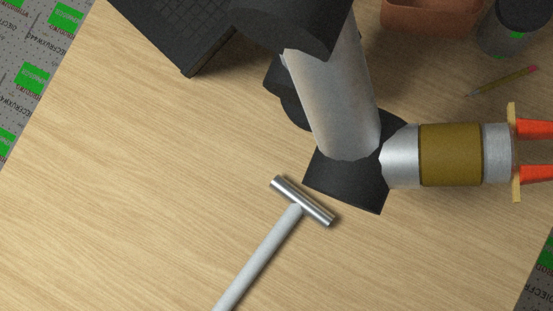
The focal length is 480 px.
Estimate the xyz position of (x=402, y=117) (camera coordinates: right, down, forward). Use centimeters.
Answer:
(19.8, -6.0, 76.0)

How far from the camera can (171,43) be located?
830 millimetres

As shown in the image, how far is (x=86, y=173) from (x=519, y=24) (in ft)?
2.324

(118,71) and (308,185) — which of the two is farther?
(118,71)

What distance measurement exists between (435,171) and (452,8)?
383 millimetres

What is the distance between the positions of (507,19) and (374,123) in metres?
0.295

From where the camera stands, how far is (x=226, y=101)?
2.660ft

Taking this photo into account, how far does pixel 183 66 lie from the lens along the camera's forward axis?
0.820 meters

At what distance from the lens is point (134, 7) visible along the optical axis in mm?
851

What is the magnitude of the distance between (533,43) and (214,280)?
61.9cm

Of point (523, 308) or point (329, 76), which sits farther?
point (523, 308)

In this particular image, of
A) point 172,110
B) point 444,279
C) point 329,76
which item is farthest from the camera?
point 172,110

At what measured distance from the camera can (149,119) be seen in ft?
2.718

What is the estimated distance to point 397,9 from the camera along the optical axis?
0.706 metres

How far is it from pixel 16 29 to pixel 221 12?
1254 mm

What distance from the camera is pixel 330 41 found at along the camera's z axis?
1.290 ft

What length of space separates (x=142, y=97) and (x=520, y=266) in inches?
25.76

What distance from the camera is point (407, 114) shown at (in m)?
0.760

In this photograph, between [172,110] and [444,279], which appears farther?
[172,110]

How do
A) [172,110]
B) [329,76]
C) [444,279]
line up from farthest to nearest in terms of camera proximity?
[172,110] > [444,279] > [329,76]

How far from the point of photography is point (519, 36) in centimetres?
65.8

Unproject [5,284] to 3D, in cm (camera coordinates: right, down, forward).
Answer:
(-46.3, 22.1, 82.6)

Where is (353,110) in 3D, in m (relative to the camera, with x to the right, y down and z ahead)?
(0.075, -0.043, 0.470)
